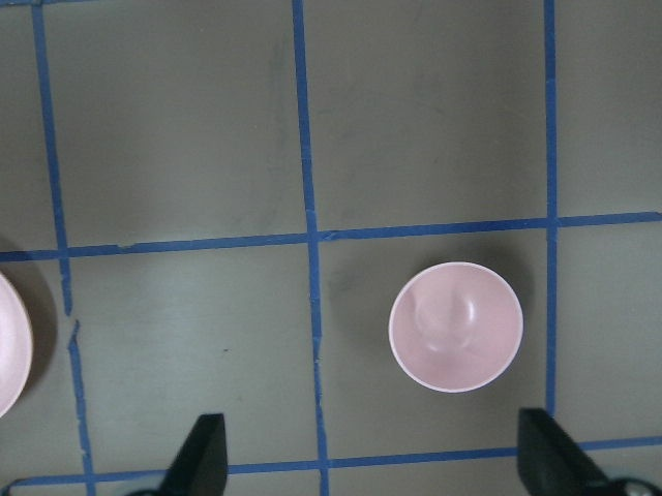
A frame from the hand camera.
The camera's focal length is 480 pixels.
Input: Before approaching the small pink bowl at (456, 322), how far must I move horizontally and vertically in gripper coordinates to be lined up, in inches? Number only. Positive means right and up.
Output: (+4.3, -1.9)
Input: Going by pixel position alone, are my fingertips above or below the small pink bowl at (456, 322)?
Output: below
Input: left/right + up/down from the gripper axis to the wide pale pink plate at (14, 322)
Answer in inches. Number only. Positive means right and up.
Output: (-12.8, -1.8)
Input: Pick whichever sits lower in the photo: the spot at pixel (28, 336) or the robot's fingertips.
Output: the robot's fingertips
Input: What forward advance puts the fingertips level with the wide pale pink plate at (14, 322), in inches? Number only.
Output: 11.9
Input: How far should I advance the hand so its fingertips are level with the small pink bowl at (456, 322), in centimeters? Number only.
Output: 31.8
